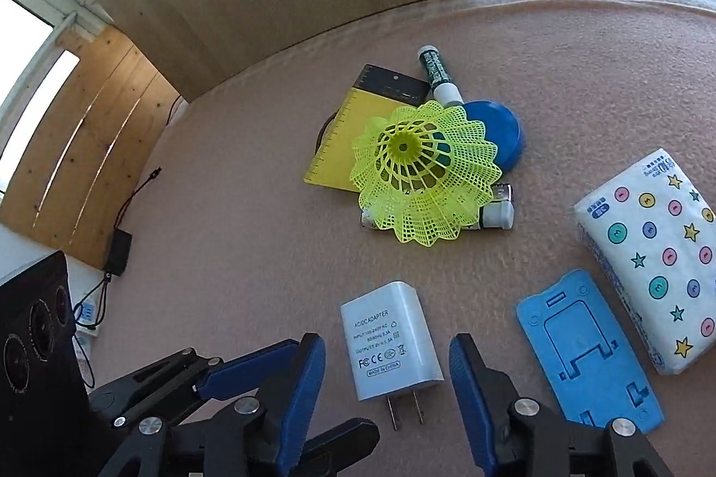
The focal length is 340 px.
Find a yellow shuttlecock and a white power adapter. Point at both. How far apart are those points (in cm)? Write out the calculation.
Yellow shuttlecock: at (422, 171), depth ≈ 17.4 cm
White power adapter: at (390, 340), depth ≈ 13.9 cm
Offset across the image ≈ 8.2 cm
Depth offset = 17.4 - 13.9 = 3.5 cm
Straight-line distance = √(offset across the image² + depth offset²) = √(8.2² + 3.5²) = 8.9 cm
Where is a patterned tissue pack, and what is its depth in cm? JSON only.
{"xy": [667, 259], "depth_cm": 8.8}
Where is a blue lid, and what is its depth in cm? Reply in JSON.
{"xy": [499, 131], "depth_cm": 15.9}
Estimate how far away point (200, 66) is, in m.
0.432
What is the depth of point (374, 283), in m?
0.180
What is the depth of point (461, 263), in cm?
15.9
